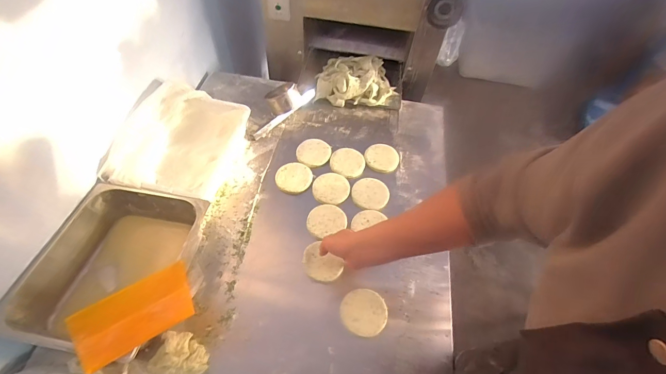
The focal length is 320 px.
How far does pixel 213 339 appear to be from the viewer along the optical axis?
640 millimetres

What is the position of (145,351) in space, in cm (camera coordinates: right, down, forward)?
(-34.0, 29.9, 58.6)

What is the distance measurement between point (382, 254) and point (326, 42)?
0.888m

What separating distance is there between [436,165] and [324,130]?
0.345 meters

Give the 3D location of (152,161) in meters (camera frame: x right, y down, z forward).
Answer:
(-0.540, -0.076, 0.966)

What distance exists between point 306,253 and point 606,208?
0.578m

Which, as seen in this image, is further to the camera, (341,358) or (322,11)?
(322,11)

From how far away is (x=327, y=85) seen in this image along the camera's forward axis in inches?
41.14

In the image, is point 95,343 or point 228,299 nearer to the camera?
point 95,343

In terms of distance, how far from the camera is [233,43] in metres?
1.450

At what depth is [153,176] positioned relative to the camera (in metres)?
0.969

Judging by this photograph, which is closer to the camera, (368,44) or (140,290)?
(140,290)

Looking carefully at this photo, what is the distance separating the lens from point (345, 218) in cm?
78.9

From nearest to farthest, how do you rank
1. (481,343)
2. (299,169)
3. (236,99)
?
(299,169) < (236,99) < (481,343)

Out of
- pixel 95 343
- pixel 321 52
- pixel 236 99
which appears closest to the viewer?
pixel 95 343

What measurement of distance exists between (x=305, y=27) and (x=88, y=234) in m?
0.872

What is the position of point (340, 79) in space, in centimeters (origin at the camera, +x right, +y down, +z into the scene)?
(2.4, -34.0, 102.0)

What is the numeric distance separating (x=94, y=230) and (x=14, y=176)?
0.208 metres

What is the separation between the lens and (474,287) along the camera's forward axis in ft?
4.967

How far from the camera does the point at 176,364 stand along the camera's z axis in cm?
59.7

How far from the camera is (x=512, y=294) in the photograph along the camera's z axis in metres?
1.508

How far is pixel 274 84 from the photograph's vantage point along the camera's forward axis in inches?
44.11

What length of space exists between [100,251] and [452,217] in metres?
0.745
